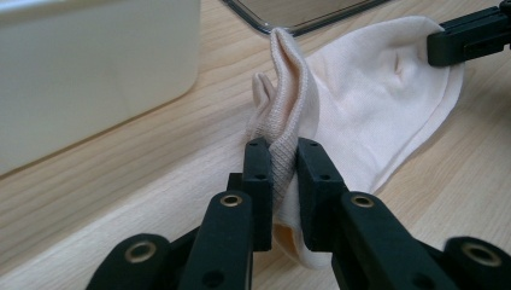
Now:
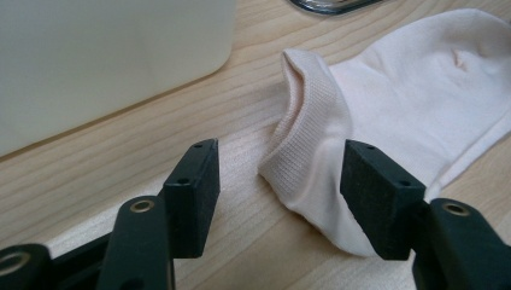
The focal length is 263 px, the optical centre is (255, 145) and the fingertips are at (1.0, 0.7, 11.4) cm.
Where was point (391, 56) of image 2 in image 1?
[337, 66]
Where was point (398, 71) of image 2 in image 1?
[340, 84]
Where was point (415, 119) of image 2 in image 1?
[352, 131]
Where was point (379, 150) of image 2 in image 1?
[320, 147]
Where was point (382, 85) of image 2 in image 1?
[325, 99]
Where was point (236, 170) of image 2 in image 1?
[205, 182]
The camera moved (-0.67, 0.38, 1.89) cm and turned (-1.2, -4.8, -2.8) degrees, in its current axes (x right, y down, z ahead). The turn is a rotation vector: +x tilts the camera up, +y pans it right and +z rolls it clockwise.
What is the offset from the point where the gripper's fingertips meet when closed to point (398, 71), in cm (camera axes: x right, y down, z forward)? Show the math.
Match in image 1: (340, 84)
Lens distortion: small
With the camera's turn undone = (340, 84) rotated by (1.2, 4.8, 2.8) degrees = (369, 81)
Shift in x = 369 - 398 = -29 px
Pixels from centre = 369 - 255 = 114 px
Depth = (focal length * move right - pixels from centre * move ahead) / shift = (263 * (-0.67) - 114 * 1.89) / (-29) = (-176.21 - 215.46) / (-29) = -391.67 / (-29) = 13.5 cm
Right of the camera = (x - centre x) * depth / focal length = (398 - 255) * 13.5 / 263 = 7.3 cm
Down from the camera = (y - centre y) * depth / focal length = (71 - 145) * 13.5 / 263 = -3.8 cm
From the fingertips = (right, down, depth) - fingertips = (7.3, -3.8, 13.5) - (1.0, 0.7, 11.4) = (6.3, -4.5, 2.1) cm
If I closed now, would that point be between the fingertips? no
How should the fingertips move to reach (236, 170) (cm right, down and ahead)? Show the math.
Match in image 1: (205, 182)
Lens distortion: small
With the camera's turn undone = (205, 182) rotated by (1.2, 4.8, 2.8) degrees = (226, 174)
Shift in x = 226 - 236 = -10 px
Pixels from centre = 226 - 255 = -29 px
Depth = (focal length * move right - pixels from centre * move ahead) / shift = (263 * (-0.67) - (-29) * 1.89) / (-10) = (-176.21 - (-54.81)) / (-10) = -121.4 / (-10) = 12.1 cm
Right of the camera = (x - centre x) * depth / focal length = (236 - 255) * 12.1 / 263 = -0.9 cm
Down from the camera = (y - centre y) * depth / focal length = (170 - 145) * 12.1 / 263 = 1.2 cm
From the fingertips = (right, down, depth) - fingertips = (-0.9, 1.2, 12.1) - (1.0, 0.7, 11.4) = (-1.9, 0.5, 0.7) cm
If I closed now, would that point be between the fingertips? maybe
